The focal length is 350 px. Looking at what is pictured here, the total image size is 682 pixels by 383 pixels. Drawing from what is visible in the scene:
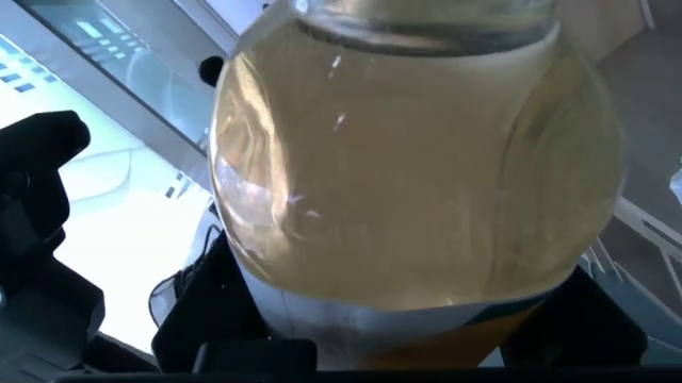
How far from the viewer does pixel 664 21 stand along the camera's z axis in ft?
2.236

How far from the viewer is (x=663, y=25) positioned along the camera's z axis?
0.684m

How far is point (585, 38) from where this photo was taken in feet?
2.319
